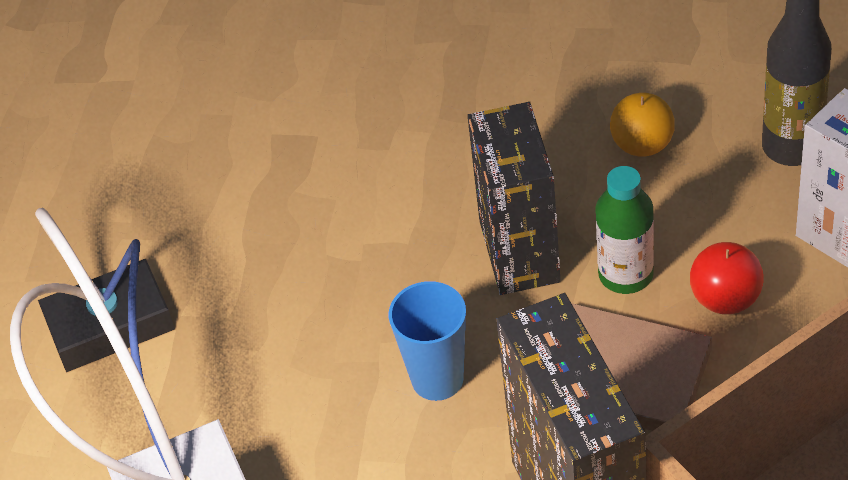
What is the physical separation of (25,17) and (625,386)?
2.749 feet

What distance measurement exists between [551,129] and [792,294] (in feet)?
1.032

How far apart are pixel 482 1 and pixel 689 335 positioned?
0.510 m

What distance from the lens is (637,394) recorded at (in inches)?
69.76

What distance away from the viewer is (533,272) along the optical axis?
6.116ft

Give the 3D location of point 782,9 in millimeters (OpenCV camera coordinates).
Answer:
(380, -244, 2085)

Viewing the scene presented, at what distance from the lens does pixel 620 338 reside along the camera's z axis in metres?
1.812

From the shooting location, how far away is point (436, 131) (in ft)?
6.635

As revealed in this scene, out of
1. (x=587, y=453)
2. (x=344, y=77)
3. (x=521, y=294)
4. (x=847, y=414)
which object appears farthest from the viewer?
(x=344, y=77)

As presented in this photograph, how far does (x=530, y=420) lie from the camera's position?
160.8cm

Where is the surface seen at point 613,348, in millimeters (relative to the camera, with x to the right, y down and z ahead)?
(174, 100, 1806)

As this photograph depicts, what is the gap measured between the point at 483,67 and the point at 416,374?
0.427 m

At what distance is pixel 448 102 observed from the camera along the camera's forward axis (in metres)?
2.046

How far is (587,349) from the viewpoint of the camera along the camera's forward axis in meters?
1.565

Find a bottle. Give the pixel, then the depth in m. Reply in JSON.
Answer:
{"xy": [625, 233], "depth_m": 1.798}

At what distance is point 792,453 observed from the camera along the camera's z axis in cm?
173.8

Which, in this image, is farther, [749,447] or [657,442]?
[749,447]

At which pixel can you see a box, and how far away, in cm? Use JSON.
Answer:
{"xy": [564, 400], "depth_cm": 153.6}

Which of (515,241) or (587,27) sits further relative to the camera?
(587,27)
